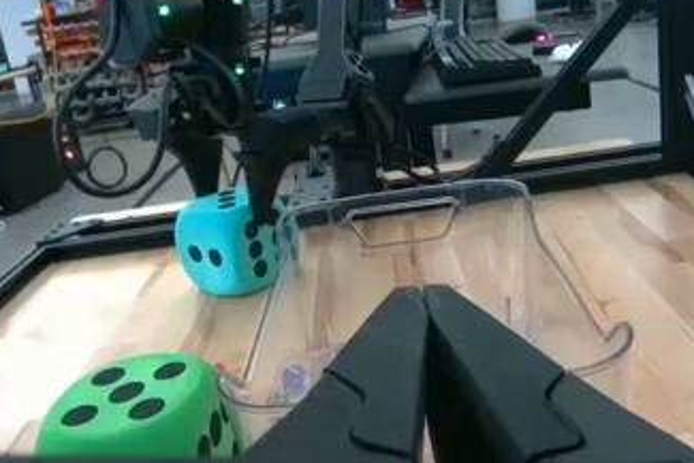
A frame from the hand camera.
Lining the jaws up with the bright green die requires a translation of 4.4 inches to the left and 5.8 inches down.
For the fingertips to be even with the bright green die, the arm must advance 6.6 inches.
